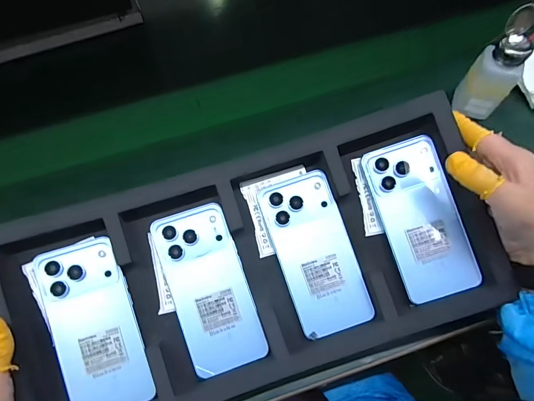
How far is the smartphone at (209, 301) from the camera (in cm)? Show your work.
Edge pixels: (182, 211), (236, 368)
Physical size across the line of sight ≈ 16.7 cm
Apparent size = √((236 - 182)² + (368 - 211)²) = 166 px
Focal length ≈ 320 px
Distance = focal length × physical size / apparent size = 320 × 16.7 / 166 = 32.2 cm
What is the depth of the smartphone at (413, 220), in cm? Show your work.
Edge pixels: (393, 144), (448, 296)
Physical size across the line of sight ≈ 16.5 cm
Apparent size = √((448 - 393)² + (296 - 144)²) = 162 px
Distance = focal length × physical size / apparent size = 320 × 16.5 / 162 = 32.6 cm
